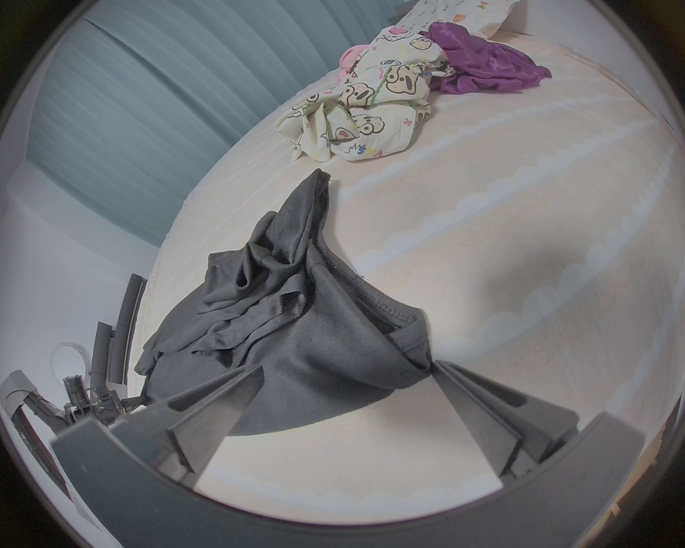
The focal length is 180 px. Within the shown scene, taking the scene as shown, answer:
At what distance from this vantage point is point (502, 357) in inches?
2.75

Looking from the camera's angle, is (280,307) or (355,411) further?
(280,307)

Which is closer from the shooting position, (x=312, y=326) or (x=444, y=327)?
(x=444, y=327)

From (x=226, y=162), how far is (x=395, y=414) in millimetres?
1019

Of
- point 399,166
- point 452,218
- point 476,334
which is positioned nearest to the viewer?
point 476,334

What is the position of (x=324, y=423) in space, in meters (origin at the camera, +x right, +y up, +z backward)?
(-0.011, -0.094, -0.097)

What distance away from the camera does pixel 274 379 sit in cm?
11.2

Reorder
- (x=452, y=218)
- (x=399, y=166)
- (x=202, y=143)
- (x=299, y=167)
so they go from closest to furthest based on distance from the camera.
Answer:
(x=452, y=218) → (x=399, y=166) → (x=299, y=167) → (x=202, y=143)

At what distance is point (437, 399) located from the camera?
3.05 inches

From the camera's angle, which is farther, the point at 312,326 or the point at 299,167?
the point at 299,167

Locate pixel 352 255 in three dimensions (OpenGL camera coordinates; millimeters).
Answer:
(8, 14, -139)

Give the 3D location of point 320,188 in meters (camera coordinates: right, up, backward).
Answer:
(-0.019, 0.077, -0.158)

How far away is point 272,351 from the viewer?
0.119 meters

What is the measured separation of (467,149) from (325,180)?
132 mm

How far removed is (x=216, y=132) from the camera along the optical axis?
3.295 ft

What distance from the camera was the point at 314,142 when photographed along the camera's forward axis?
202 millimetres

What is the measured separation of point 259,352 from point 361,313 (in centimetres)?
8.0

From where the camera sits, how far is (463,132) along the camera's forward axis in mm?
133

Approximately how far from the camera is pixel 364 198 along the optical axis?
157 mm

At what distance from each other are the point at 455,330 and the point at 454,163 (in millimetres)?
132

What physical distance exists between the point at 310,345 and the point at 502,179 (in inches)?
7.07

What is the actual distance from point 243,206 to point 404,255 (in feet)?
0.981

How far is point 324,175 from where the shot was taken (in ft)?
0.510
